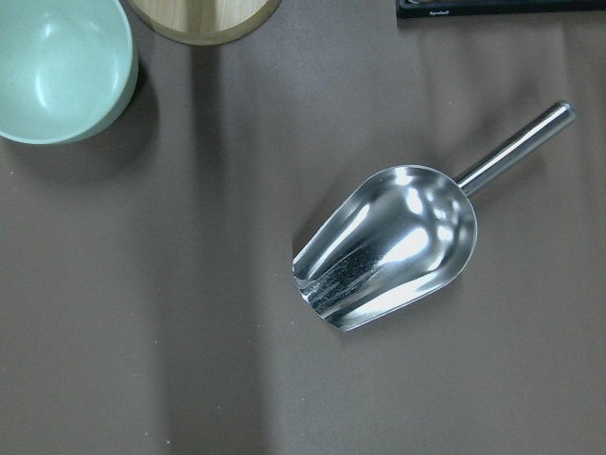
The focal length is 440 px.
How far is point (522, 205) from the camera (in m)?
0.36
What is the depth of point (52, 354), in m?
0.37
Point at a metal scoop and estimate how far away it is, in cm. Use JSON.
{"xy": [399, 241], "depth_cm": 34.2}
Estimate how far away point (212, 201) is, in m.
0.37
